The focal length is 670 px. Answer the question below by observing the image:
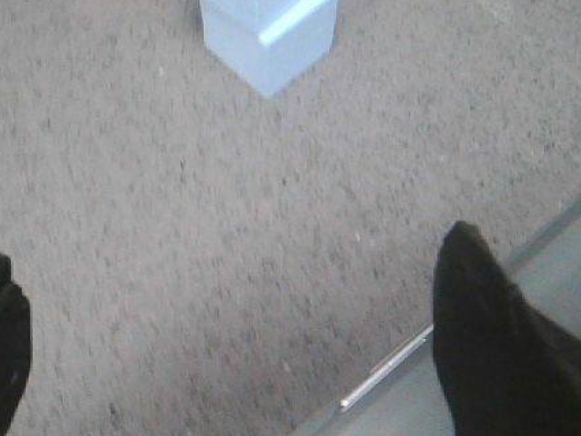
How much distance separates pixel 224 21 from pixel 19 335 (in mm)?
311

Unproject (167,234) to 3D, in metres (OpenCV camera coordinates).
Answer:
(-0.070, 0.009, 0.379)

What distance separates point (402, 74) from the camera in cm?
43.1

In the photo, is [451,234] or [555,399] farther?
[451,234]

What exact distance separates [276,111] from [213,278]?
0.114m

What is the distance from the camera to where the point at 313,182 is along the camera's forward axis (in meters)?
0.397

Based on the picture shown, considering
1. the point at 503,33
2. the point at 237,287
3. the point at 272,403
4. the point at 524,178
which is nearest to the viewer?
the point at 272,403

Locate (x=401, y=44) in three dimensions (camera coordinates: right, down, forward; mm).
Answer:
(73, -115, 441)

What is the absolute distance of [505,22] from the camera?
45.1cm

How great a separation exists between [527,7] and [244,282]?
27.1cm

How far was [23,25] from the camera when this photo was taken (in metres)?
0.435

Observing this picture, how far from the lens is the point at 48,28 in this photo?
0.435 m

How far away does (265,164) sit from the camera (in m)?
0.400

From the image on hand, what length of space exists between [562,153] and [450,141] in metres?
0.065

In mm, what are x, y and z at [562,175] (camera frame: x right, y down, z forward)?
(159, -26, 406)

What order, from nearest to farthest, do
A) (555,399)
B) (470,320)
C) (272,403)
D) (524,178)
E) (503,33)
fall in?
1. (555,399)
2. (470,320)
3. (272,403)
4. (524,178)
5. (503,33)

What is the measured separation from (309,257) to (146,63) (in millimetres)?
168

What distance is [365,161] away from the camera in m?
0.404

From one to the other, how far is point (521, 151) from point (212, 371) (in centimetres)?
22.3

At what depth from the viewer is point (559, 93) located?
1.411 ft

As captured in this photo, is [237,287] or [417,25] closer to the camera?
[237,287]

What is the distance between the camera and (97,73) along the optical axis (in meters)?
0.421

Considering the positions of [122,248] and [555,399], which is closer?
[555,399]
